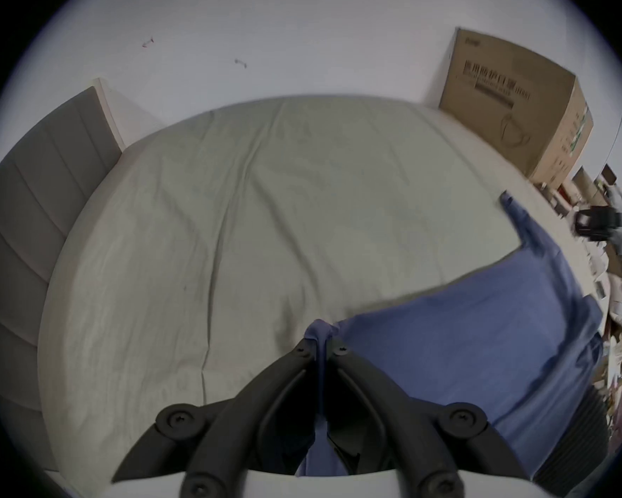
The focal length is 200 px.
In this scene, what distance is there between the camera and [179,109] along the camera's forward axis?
0.561 metres

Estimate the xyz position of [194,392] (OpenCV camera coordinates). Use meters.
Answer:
(-0.110, 0.131, 0.134)

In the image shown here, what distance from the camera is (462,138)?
1.580 feet

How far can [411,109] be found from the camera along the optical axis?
1.976 ft

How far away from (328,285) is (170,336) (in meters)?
0.176

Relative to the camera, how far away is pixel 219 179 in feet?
0.995

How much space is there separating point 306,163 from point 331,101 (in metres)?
0.458

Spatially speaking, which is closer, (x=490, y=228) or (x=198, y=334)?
(x=198, y=334)

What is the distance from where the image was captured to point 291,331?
0.560 ft

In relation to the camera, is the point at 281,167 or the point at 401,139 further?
the point at 401,139

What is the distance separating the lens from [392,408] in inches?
1.85

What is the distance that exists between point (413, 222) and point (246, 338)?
0.792ft

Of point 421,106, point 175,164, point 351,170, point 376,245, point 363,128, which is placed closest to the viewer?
point 376,245

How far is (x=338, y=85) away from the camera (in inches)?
25.18

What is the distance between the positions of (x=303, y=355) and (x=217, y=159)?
392 mm

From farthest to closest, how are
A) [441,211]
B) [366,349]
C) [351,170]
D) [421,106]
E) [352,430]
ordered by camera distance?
1. [421,106]
2. [351,170]
3. [441,211]
4. [366,349]
5. [352,430]

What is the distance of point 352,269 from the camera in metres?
0.205

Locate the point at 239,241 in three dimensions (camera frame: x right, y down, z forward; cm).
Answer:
(-8.4, -1.0, 22.8)

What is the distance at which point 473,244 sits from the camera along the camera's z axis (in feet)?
0.736

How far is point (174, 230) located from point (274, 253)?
0.158 metres

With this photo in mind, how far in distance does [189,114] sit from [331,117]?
59.0 centimetres

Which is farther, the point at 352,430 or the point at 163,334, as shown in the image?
the point at 163,334

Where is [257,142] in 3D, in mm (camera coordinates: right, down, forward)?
(-113, -224, 377)
